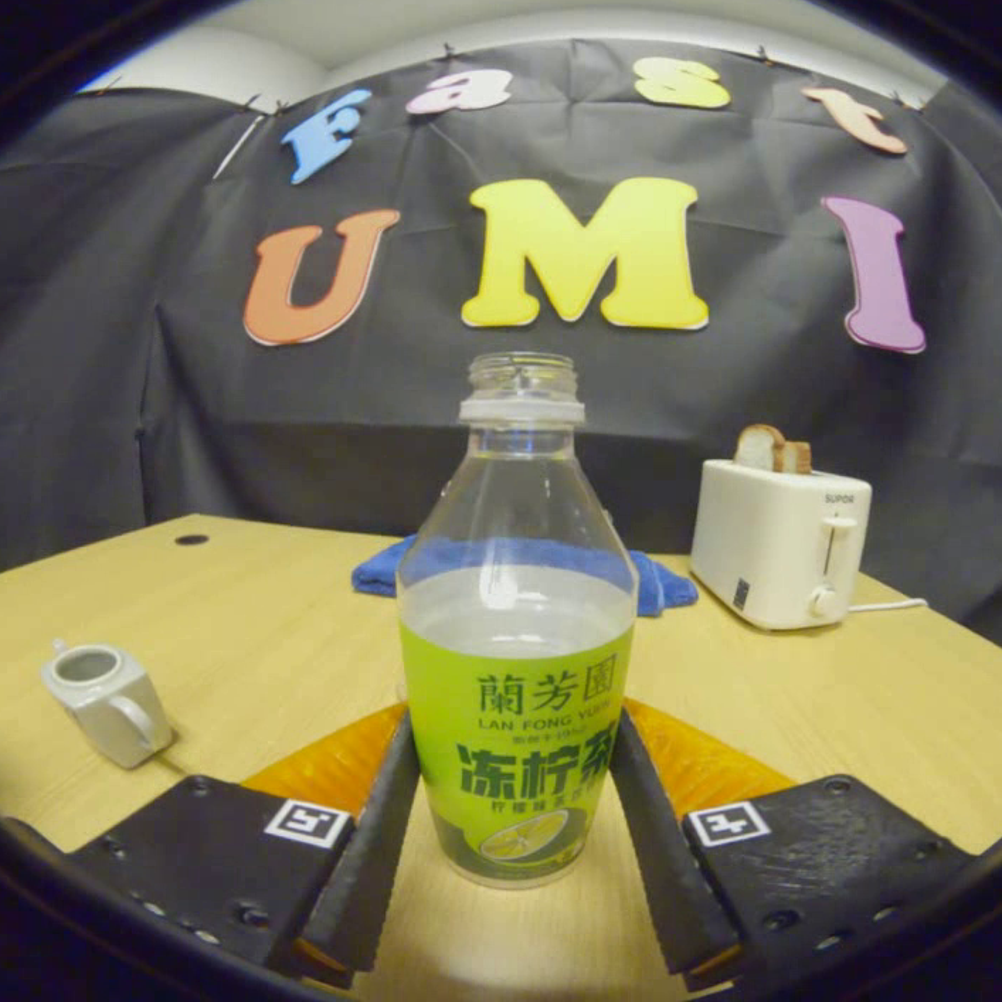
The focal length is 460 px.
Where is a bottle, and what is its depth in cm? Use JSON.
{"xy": [513, 571], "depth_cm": 9.9}
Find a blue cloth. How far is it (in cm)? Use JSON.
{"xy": [665, 588], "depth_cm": 47.1}
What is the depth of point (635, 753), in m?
0.101
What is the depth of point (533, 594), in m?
0.098
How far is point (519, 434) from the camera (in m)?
0.106
